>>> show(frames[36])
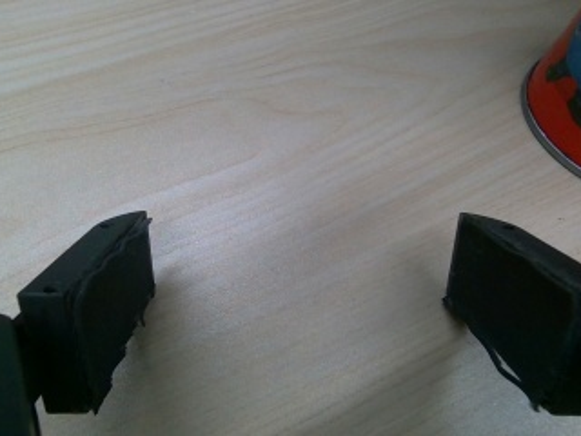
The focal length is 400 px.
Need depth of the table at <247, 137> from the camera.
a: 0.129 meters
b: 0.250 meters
a
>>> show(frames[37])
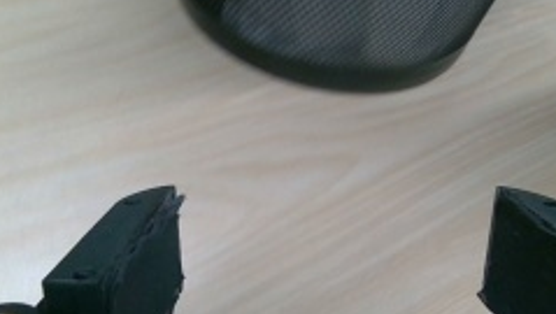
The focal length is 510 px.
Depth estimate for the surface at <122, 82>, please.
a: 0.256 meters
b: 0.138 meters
a
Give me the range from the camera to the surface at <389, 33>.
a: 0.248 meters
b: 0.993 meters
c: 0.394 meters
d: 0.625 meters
a
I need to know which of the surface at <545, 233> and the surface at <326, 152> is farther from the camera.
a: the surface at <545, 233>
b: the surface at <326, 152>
b
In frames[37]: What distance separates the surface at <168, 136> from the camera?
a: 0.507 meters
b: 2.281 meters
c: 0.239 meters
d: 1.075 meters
c
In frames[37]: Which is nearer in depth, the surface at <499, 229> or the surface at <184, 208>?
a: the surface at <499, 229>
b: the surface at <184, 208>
a
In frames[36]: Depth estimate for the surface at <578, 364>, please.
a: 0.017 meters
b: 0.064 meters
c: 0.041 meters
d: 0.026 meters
b
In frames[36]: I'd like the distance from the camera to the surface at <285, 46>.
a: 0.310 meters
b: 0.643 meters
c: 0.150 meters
c
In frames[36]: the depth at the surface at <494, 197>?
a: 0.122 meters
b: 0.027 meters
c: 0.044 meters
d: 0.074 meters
a
